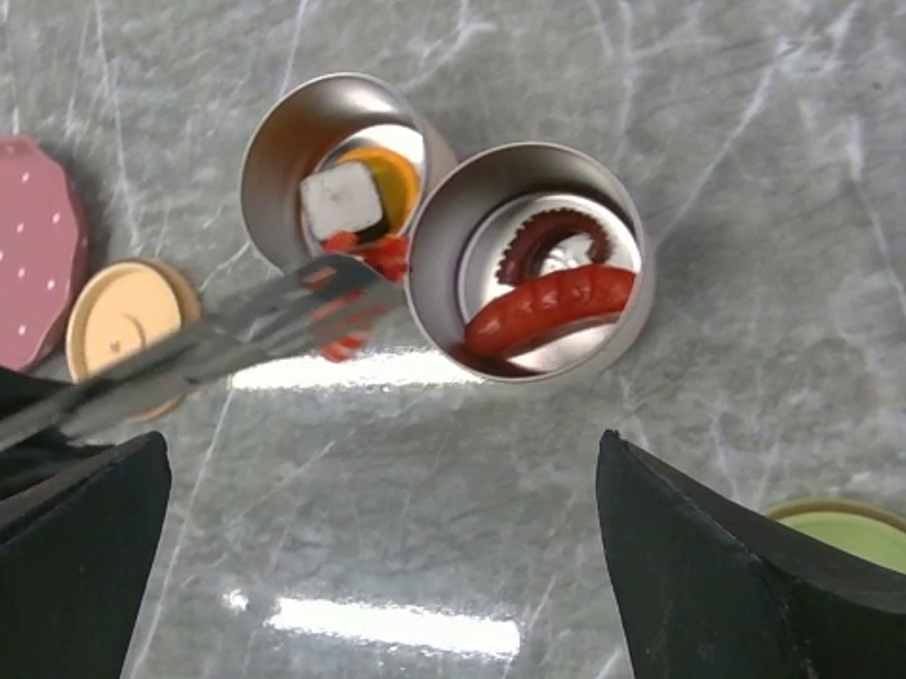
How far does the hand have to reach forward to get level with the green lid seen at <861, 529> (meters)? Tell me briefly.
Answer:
Approximately 0.075 m.
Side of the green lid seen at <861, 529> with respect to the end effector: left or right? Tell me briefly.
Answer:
Right!
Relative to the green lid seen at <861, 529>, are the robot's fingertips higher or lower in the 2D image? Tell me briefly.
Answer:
In the 2D image, the robot's fingertips appear higher than the green lid seen at <861, 529>.
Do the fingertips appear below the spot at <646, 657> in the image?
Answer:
No.
